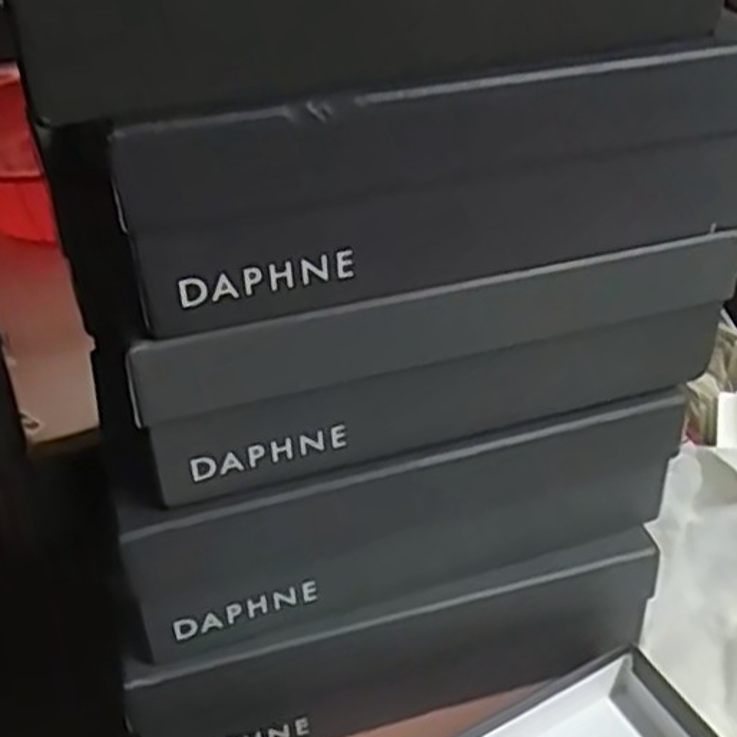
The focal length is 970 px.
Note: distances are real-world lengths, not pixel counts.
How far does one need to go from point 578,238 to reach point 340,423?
14.1 cm

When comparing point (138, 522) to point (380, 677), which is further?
point (380, 677)

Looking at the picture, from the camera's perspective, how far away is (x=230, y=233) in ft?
1.231

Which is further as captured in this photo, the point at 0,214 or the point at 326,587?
the point at 0,214

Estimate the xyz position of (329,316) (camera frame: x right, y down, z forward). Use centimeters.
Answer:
(-1.7, -2.3, 42.7)

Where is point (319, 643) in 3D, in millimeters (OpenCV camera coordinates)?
(-26, 144, 527)

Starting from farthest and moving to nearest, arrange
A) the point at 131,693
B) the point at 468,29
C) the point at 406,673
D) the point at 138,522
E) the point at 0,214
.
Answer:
the point at 0,214 > the point at 406,673 > the point at 131,693 > the point at 138,522 > the point at 468,29

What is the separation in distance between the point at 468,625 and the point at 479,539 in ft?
0.168

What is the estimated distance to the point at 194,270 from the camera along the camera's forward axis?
0.388 meters

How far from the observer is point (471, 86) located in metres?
0.386

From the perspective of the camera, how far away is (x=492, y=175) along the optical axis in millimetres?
406

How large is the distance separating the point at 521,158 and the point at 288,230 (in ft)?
0.341

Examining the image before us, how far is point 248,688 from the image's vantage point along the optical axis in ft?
1.738

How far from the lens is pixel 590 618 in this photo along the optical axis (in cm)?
57.8

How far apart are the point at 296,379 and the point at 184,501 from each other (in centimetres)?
8.4

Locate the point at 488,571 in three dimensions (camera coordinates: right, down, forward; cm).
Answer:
(6.7, 11.3, 55.0)

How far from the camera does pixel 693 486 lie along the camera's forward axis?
65.1 cm

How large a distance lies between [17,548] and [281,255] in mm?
1316

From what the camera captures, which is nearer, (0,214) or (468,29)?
(468,29)

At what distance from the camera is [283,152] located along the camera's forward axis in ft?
1.202

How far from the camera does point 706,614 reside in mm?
622

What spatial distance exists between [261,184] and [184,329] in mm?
84

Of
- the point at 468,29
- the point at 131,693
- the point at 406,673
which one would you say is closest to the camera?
the point at 468,29
